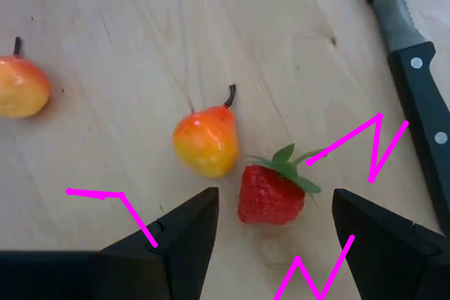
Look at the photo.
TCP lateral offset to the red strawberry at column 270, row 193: 0.1 cm left.
